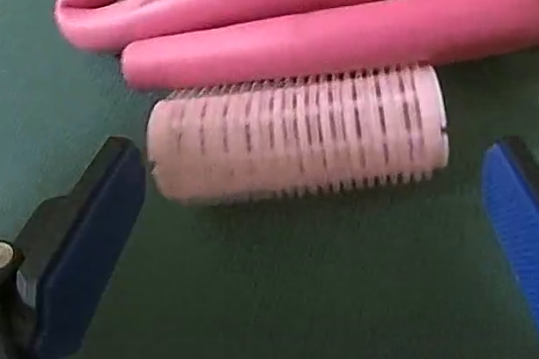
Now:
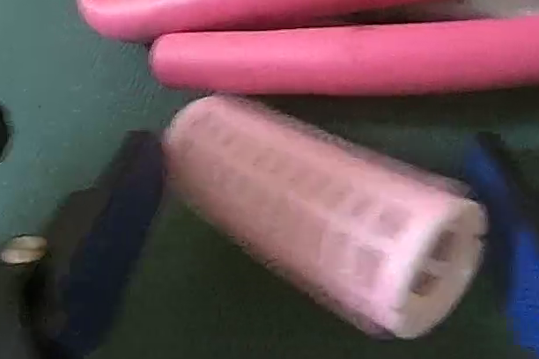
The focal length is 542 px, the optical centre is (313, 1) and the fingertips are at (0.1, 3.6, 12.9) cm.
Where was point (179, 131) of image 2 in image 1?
[151, 132]
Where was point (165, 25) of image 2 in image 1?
[133, 34]
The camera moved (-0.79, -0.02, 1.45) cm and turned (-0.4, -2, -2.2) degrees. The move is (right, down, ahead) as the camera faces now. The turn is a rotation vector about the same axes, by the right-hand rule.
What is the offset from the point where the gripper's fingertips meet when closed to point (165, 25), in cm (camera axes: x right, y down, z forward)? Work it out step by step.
In image 1: (133, 34)
Lens distortion: too large to triangulate
Estimated depth ≈ 14.0 cm
Right of the camera = (x - centre x) · depth / focal length = (165 - 313) · 14.0 / 542 = -3.8 cm
Down from the camera = (y - centre y) · depth / focal length = (25 - 1) · 14.0 / 542 = 0.6 cm
From the fingertips = (right, down, depth) - fingertips = (-3.8, 0.6, 14.0) - (0.1, 3.6, 12.9) = (-3.9, -3.0, 1.1) cm
Would closing now pinch that exact spot? no
